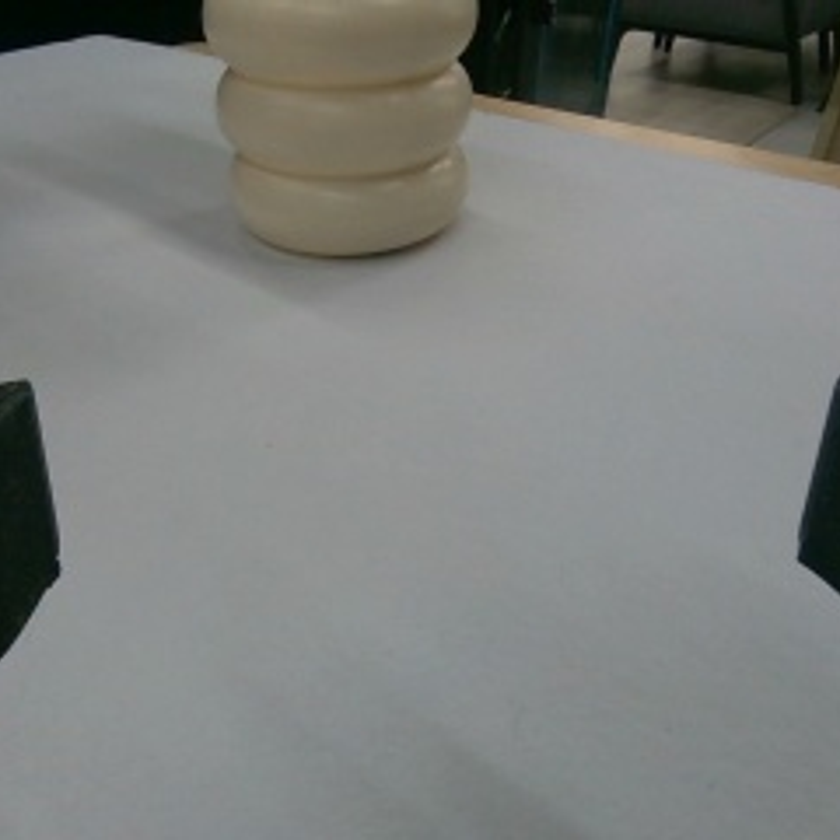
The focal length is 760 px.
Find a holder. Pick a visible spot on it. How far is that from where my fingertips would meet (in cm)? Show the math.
Where the fingertips would meet: at (432, 477), depth ≈ 11.2 cm
Holder: at (341, 148), depth ≈ 28.6 cm
Forward = object depth - fingertip depth = 28.6 - 11.2 = 17.4 cm
Right of the fingertips ≈ -2.0 cm
Down from the fingertips ≈ -11.1 cm
Straight-line distance = √(forward² + right² + down²) = √(17.4² + (-2.0)² + (-11.1)²) = 20.7 cm
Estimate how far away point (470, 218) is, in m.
0.345
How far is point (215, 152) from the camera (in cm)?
42.7
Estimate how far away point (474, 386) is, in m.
0.240
